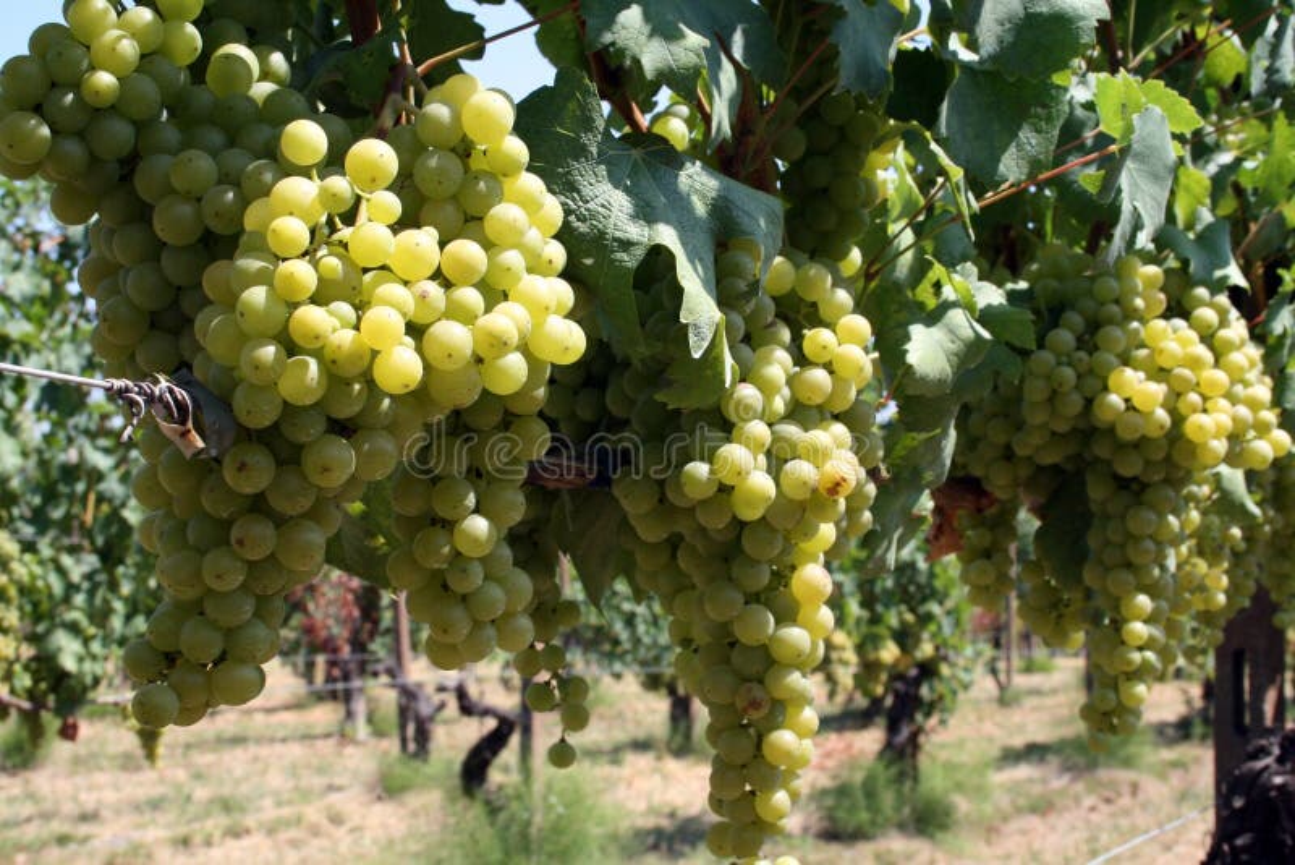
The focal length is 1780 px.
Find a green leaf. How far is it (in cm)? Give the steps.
Pixel: (638, 209)
Opposite edges: (525, 99), (719, 316)
Apparent span = √((719 − 525)² + (316 − 99)²) = 291 px
Real span ≈ 10.2 cm
Distance from the camera = focal length × real span / apparent span = 1780 × 10.2 / 291 = 62.4 cm
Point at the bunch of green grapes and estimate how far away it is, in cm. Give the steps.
Pixel: (402, 347)
Opposite edges: (368, 138), (450, 668)
Apparent span = √((450 − 368)² + (668 − 138)²) = 536 px
Real span ≈ 16.5 cm
Distance from the camera = focal length × real span / apparent span = 1780 × 16.5 / 536 = 54.8 cm
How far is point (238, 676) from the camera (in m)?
0.53
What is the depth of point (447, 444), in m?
0.58
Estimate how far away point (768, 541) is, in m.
0.65
